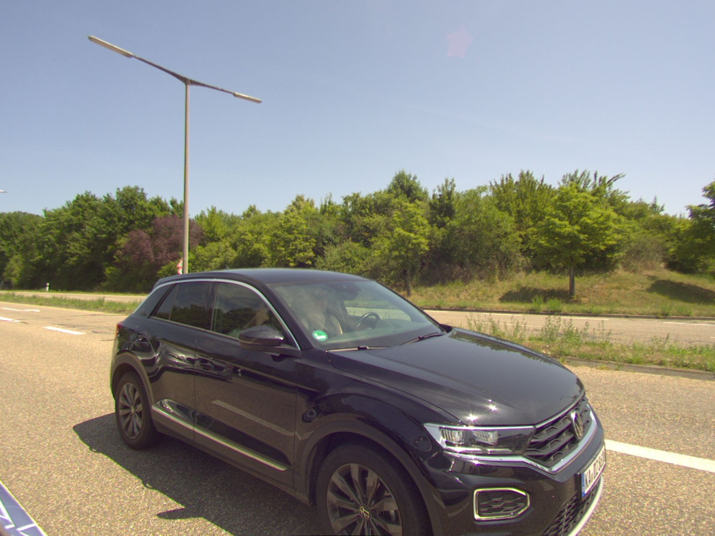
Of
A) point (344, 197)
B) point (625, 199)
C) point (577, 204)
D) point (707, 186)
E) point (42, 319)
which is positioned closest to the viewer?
point (42, 319)

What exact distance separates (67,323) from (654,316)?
2064 centimetres

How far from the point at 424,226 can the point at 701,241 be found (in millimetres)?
15275

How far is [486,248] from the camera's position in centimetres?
3083

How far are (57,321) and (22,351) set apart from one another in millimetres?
8099

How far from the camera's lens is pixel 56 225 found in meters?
63.4

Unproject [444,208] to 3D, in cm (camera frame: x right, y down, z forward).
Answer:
(617, -408, 3174)

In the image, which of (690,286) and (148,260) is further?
(148,260)

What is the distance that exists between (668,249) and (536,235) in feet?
25.6

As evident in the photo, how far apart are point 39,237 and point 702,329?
252ft

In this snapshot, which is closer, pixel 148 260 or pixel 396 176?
pixel 396 176

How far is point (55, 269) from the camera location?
6918 cm

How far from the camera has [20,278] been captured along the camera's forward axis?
74955 mm

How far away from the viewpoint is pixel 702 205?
2638 cm

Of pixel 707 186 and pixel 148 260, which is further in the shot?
pixel 148 260

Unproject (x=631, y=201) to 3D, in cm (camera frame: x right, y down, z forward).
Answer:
(2274, -538, 3776)

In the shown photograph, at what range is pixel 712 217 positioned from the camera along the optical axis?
25618 millimetres

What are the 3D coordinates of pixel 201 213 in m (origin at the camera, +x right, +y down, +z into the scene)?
(-20.29, -6.95, 57.46)

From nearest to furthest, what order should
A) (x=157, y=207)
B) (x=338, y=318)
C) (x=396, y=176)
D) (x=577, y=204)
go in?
(x=338, y=318) < (x=577, y=204) < (x=396, y=176) < (x=157, y=207)

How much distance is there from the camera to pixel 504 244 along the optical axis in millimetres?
28647

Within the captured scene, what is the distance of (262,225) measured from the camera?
130ft

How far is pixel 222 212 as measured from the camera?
189 ft

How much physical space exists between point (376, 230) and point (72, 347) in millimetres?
26191
